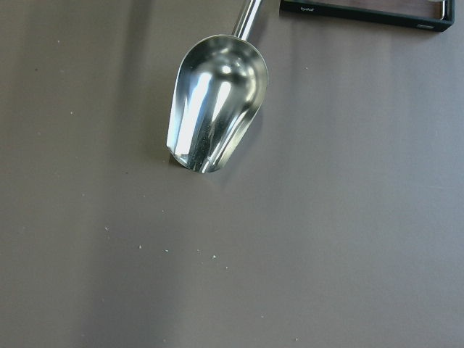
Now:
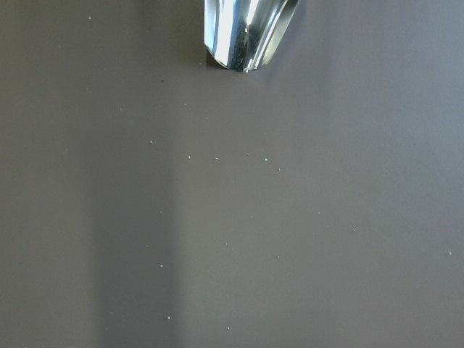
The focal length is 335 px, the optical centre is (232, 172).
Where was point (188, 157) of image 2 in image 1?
[139, 247]
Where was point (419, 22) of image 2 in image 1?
[363, 144]
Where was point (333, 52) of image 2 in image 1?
[285, 163]
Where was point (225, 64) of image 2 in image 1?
[184, 162]
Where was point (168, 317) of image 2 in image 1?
out of view
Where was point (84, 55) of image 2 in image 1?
[59, 143]
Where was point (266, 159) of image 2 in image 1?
[214, 256]
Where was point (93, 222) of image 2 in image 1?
[33, 303]
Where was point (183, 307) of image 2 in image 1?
out of view
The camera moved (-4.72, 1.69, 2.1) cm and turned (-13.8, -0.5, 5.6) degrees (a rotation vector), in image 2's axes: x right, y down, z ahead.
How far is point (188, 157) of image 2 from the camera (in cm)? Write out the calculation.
Same point in image 1: (139, 247)
Lens distortion: small
With the camera's turn undone = (139, 247) rotated by (13.8, 0.5, -5.6) degrees = (148, 173)
Disparity in x = 148 - 188 = -40 px
Pixels from centre = 148 - 232 = -84 px
Depth = (focal length * move right - pixels from centre * move ahead) / disparity = (335 * (-4.72) - (-84) * 2.1) / (-40) = (-1581.2 - (-176.4)) / (-40) = -1404.8 / (-40) = 35.1 cm
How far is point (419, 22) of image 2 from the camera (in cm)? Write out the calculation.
Same point in image 1: (363, 144)
Lens distortion: small
With the camera's turn undone = (363, 144) rotated by (13.8, 0.5, -5.6) degrees = (366, 45)
Disparity in x = 366 - 419 = -53 px
Pixels from centre = 366 - 232 = 134 px
Depth = (focal length * move right - pixels from centre * move ahead) / disparity = (335 * (-4.72) - 134 * 2.1) / (-53) = (-1581.2 - 281.4) / (-53) = -1862.6 / (-53) = 35.1 cm
